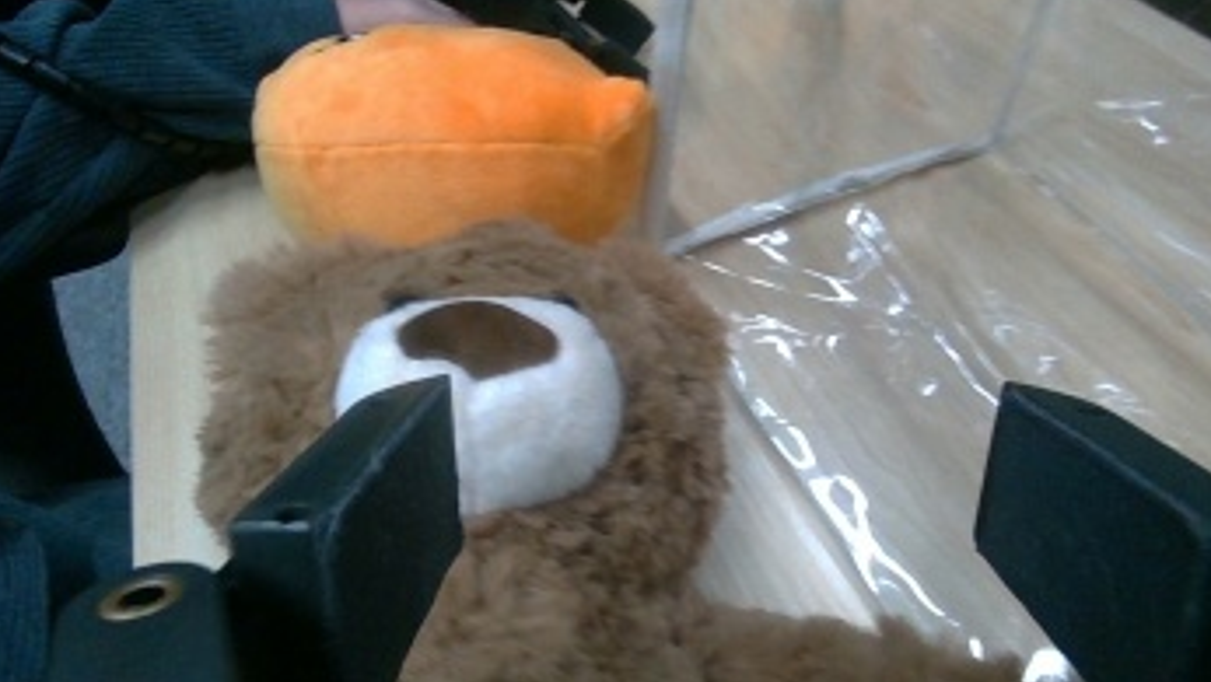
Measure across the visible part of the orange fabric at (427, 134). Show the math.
True size ~ 13.6 cm
Edge pixels: (257, 134), (652, 134)
Size in the image = 652 - 257 = 395 px
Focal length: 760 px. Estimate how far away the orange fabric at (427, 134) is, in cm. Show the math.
Distance = focal length * true size / size in the image = 760 * 13.6 / 395 = 26.2 cm
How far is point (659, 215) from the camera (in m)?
0.316
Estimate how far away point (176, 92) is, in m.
0.332
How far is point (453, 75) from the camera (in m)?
0.251
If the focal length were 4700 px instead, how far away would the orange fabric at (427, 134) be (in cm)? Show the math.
Distance = focal length * true size / size in the image = 4700 * 13.6 / 395 = 161.8 cm
